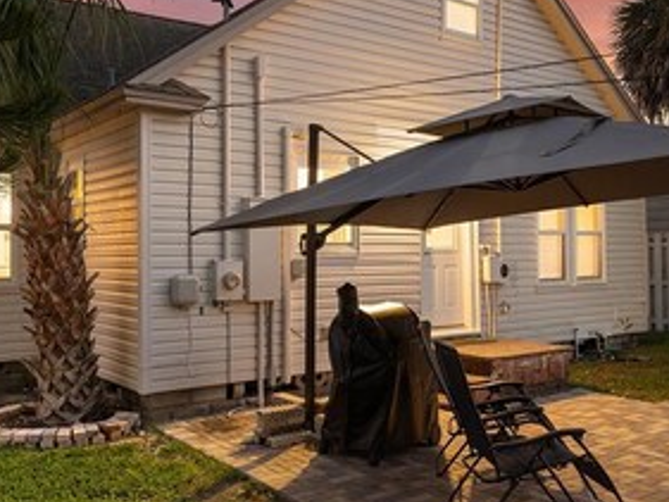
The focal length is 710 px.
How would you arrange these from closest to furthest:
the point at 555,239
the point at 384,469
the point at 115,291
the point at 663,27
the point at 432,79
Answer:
the point at 384,469 < the point at 115,291 < the point at 432,79 < the point at 555,239 < the point at 663,27

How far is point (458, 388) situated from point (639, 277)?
986 centimetres

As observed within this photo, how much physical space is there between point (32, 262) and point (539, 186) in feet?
17.2

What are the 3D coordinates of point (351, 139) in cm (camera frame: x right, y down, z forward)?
(21, -154, 972)

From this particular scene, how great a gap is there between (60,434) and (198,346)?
1893 mm

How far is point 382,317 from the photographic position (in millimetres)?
6468

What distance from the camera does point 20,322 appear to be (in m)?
10.1

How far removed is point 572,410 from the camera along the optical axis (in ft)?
27.3

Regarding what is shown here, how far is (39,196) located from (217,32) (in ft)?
9.41

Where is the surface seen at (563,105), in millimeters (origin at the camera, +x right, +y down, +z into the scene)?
(1833, -1175, 5786)

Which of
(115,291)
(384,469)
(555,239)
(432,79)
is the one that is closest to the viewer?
(384,469)

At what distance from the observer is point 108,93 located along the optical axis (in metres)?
7.90

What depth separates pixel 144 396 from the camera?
7.93 meters

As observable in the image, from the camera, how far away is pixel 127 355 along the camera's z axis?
830 centimetres

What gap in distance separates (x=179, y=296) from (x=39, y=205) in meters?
1.80

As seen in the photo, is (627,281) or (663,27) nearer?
(627,281)

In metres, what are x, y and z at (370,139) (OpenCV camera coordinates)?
(0.48, -1.56, 9.89)

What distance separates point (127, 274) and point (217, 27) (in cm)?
314

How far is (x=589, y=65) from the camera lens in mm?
12456

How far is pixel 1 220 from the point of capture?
10137mm

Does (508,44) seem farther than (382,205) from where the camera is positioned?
Yes

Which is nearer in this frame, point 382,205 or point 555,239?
point 382,205

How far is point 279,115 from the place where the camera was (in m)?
9.06
